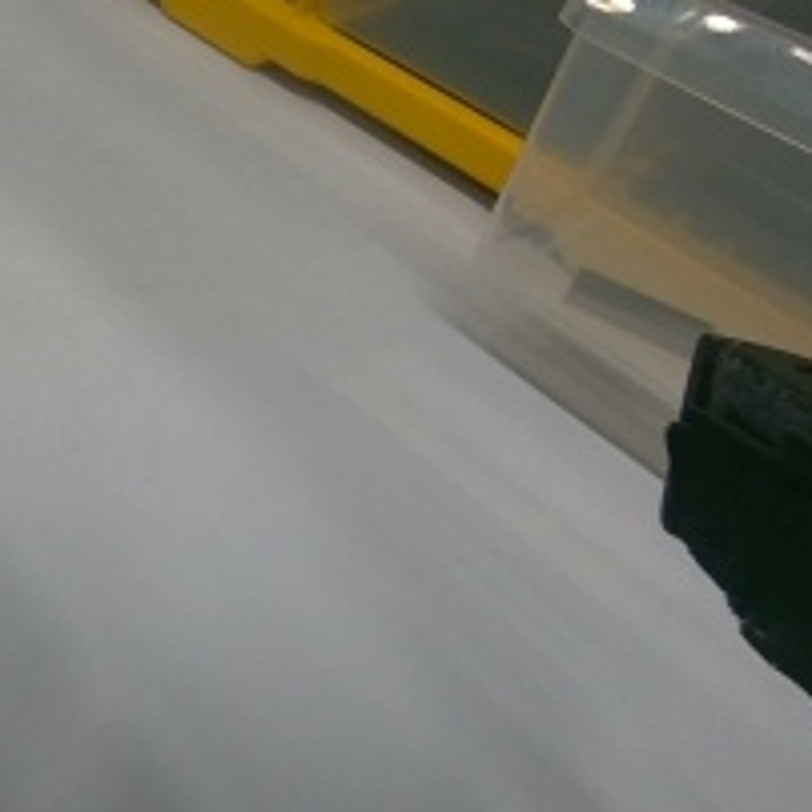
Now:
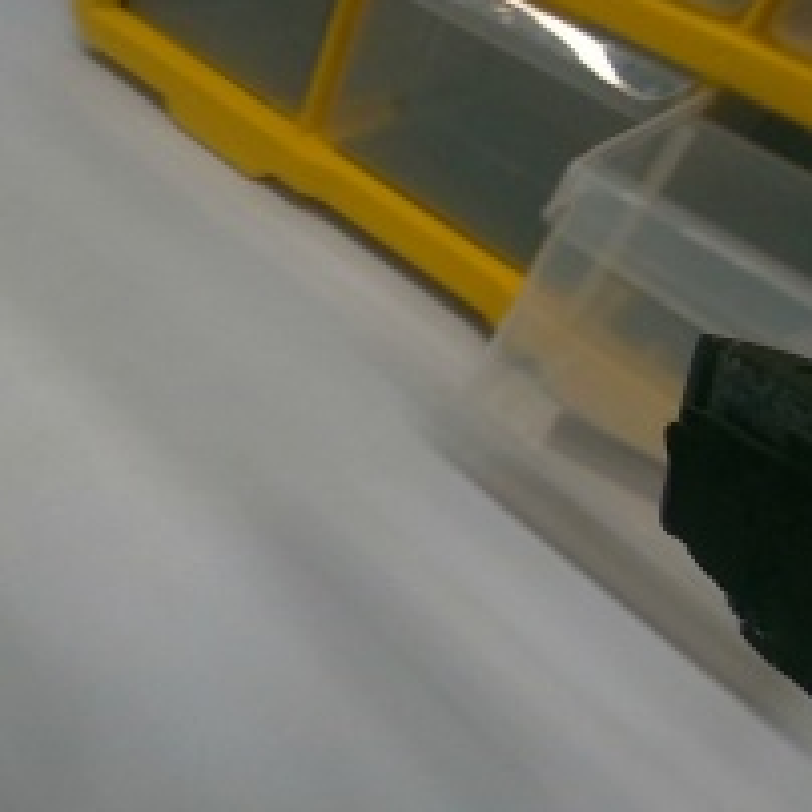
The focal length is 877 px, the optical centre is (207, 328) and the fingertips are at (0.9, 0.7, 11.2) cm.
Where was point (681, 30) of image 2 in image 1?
out of view
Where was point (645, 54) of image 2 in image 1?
out of view
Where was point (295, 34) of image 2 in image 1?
out of view
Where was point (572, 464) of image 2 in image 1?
[593, 319]
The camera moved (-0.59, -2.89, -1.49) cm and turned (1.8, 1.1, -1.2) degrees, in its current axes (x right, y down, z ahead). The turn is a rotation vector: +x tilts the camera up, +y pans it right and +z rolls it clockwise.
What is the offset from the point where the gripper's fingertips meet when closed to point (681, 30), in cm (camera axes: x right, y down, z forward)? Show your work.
In image 1: out of view, so can't triangulate
Depth by eye ≈ 23.2 cm
Right of the camera ≈ 12.7 cm
Down from the camera ≈ -8.0 cm
Offset = (right, down, depth) - fingertips = (12.7, -8.0, 23.2) - (0.9, 0.7, 11.2) = (11.8, -8.7, 12.0) cm
If I closed now, would that point be between the fingertips? no
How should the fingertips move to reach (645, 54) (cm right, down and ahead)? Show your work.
In image 1: out of view, so can't triangulate
Depth by eye ≈ 24.2 cm
Right of the camera = (x - centre x) × depth / focal length = (645 - 207) × 24.2 / 877 = 12.1 cm
Down from the camera = (y - centre y) × depth / focal length = (54 - 328) × 24.2 / 877 = -7.6 cm
Offset = (right, down, depth) - fingertips = (12.1, -7.6, 24.2) - (0.9, 0.7, 11.2) = (11.2, -8.3, 13.0) cm
If I closed now, would that point be between the fingertips? no
